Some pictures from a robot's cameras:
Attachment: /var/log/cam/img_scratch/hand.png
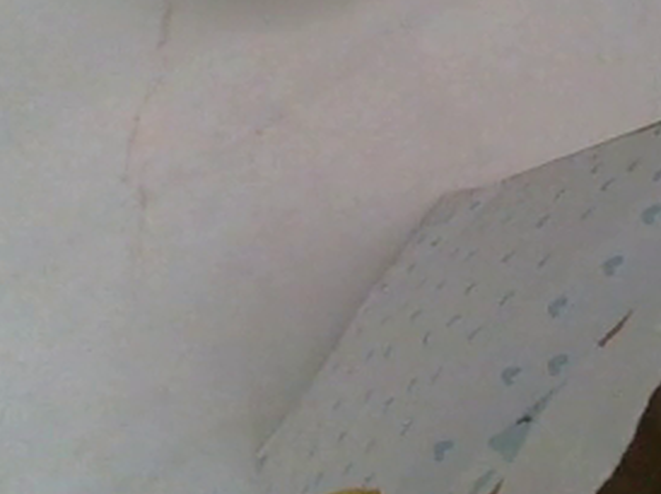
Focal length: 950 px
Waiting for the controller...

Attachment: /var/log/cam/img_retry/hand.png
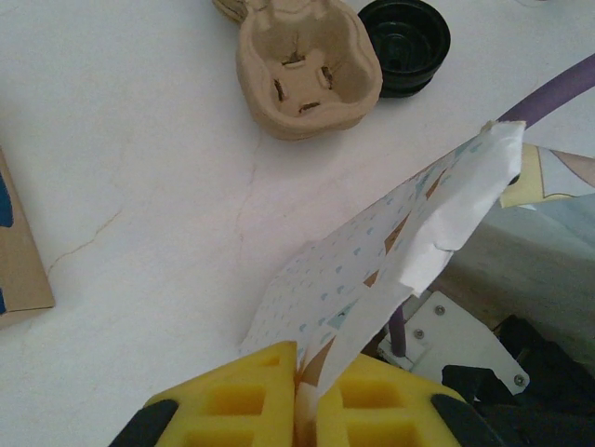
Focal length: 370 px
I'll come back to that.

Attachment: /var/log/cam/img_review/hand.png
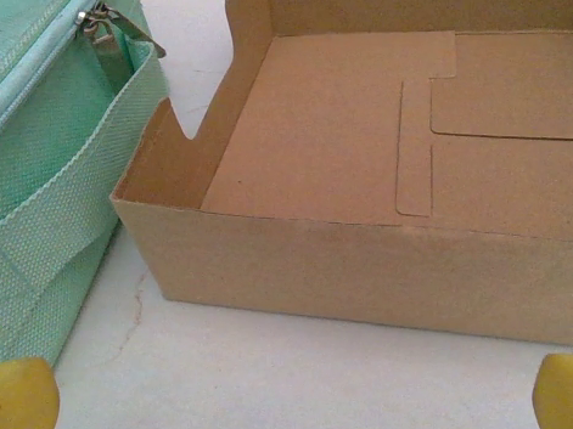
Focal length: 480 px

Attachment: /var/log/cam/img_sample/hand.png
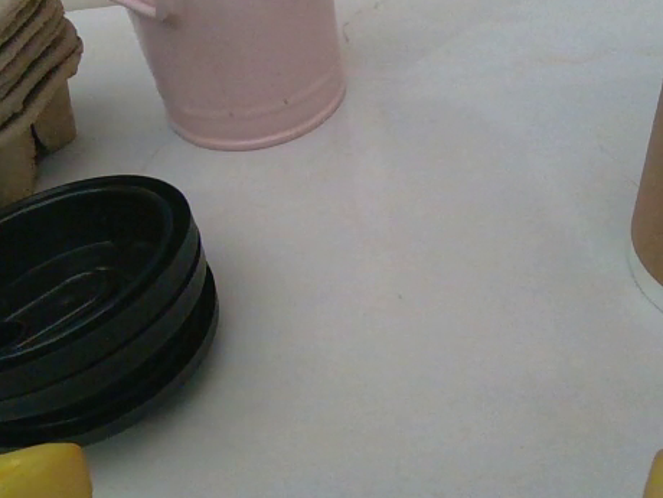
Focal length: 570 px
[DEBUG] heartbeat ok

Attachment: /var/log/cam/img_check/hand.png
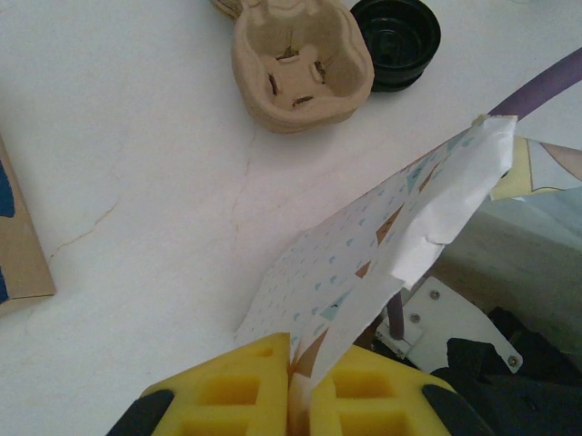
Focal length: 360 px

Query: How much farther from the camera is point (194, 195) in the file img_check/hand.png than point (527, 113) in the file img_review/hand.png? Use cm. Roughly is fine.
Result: 9cm
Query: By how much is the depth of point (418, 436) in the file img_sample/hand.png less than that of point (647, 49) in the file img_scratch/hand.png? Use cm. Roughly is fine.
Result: 18cm
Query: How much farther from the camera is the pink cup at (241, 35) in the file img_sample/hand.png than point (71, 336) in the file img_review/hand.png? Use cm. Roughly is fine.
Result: 4cm
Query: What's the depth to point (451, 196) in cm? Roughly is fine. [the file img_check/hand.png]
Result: around 7cm
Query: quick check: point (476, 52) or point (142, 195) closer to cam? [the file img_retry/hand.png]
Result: point (142, 195)
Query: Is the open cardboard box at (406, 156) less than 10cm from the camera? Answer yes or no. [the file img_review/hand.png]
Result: no
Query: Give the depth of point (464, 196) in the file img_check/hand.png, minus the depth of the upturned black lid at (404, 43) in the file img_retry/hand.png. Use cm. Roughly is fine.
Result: -28cm
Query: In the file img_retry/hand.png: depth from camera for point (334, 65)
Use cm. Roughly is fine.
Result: around 32cm
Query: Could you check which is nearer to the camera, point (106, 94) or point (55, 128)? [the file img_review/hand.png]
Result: point (55, 128)
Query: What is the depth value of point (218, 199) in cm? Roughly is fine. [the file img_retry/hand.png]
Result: around 33cm
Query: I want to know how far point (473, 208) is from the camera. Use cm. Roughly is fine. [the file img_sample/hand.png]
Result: around 22cm
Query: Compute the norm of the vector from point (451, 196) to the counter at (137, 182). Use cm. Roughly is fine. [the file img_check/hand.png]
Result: around 30cm
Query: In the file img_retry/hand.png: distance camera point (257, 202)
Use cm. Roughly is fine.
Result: around 33cm
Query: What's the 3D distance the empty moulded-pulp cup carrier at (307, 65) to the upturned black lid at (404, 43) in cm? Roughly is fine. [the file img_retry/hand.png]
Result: around 10cm
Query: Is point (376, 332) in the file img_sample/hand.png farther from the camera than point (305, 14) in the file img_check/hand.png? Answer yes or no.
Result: no
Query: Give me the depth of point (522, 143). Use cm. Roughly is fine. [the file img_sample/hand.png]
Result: around 25cm
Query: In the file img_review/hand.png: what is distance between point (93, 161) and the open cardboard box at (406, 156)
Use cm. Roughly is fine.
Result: around 14cm
